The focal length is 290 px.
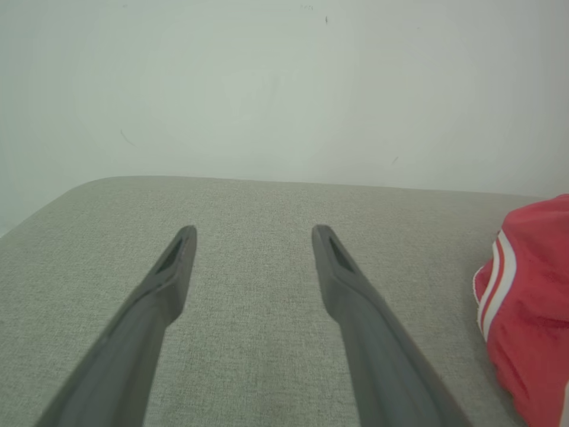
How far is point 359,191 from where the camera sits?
451mm

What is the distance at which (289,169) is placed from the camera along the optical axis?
645 millimetres

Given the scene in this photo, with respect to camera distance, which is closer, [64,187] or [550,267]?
[550,267]

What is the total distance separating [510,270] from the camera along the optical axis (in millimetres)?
236

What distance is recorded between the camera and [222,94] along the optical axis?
0.574 m

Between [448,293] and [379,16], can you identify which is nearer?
[448,293]

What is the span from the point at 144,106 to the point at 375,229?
1.689 ft

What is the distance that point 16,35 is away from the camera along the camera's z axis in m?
0.502

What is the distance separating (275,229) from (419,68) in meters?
0.469

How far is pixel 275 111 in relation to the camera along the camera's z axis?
59.3 centimetres

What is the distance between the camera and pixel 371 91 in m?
0.589

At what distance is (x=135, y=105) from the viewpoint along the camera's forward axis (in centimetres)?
57.1

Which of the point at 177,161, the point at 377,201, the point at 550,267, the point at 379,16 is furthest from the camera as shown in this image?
the point at 177,161

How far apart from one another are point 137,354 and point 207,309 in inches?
6.73

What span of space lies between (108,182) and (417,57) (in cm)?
60.5

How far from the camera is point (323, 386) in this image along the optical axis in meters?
0.185

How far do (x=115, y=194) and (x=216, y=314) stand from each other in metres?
0.284

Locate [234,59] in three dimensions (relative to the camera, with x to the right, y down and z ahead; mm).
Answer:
(-95, -295, 551)

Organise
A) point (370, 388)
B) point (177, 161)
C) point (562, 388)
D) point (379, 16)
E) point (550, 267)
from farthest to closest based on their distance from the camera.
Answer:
point (177, 161) → point (379, 16) → point (550, 267) → point (562, 388) → point (370, 388)

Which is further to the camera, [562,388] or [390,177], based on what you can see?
[390,177]

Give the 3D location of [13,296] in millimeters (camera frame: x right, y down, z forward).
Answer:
(-239, 73, 219)

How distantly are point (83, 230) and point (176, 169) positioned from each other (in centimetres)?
34.0

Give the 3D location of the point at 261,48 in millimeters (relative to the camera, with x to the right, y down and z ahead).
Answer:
(-42, -310, 547)
